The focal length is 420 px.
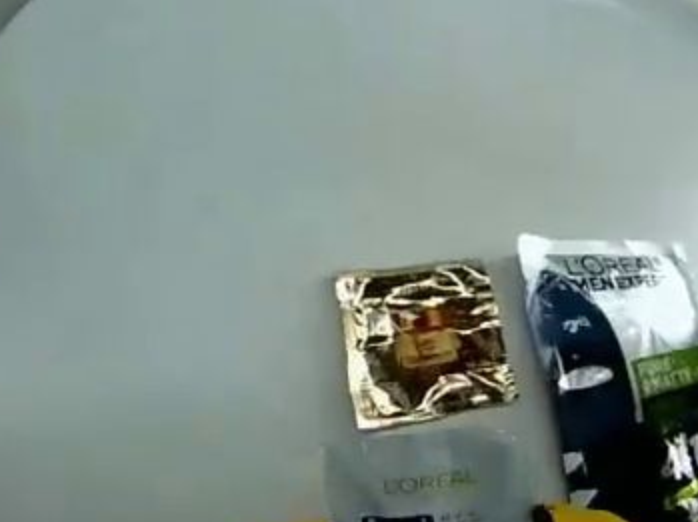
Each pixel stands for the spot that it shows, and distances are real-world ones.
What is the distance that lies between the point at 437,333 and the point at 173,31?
0.966 feet

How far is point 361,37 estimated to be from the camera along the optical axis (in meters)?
0.265

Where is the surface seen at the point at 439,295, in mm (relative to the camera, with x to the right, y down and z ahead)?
(36, 14, 169)

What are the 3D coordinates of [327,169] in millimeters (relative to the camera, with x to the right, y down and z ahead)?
(-11, -44, 202)

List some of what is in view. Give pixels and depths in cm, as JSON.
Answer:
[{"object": "round white table", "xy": [177, 199], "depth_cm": 19.2}]

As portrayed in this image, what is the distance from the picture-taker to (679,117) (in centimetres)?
26.2

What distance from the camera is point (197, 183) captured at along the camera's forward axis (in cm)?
19.7

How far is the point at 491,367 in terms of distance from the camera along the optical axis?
0.154 meters

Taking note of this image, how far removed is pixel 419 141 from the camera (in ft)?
0.703

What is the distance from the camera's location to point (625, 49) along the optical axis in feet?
1.014

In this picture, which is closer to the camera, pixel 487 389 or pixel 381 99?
pixel 487 389

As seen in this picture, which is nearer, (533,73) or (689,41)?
(533,73)

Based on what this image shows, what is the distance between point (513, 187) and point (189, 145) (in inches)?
6.68

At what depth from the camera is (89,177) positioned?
7.88 inches

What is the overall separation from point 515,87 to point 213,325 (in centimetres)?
22.9

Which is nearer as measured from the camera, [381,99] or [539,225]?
[539,225]

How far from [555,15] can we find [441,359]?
1.176ft

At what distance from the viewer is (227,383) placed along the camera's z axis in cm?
15.0
